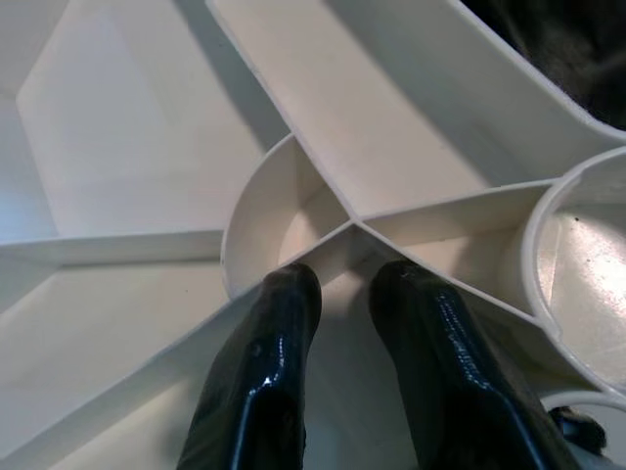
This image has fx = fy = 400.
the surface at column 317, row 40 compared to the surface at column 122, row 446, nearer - The surface at column 122, row 446.
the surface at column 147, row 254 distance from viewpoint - 144 mm.
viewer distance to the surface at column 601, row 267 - 99 mm.
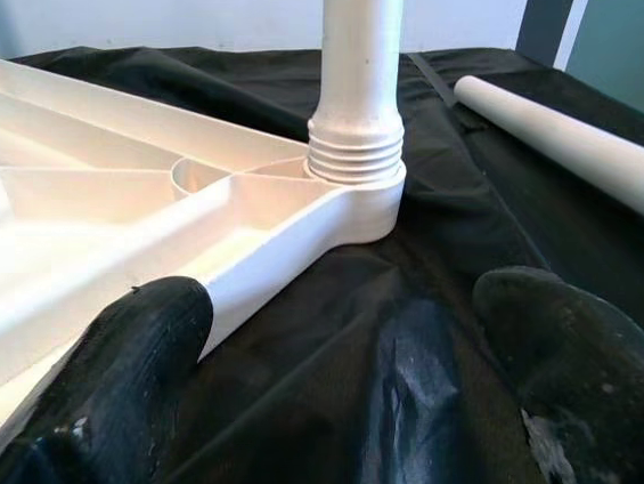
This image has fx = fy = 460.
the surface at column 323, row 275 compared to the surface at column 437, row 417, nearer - The surface at column 437, row 417.
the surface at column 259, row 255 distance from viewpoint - 164 mm.
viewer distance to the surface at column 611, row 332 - 68 mm.
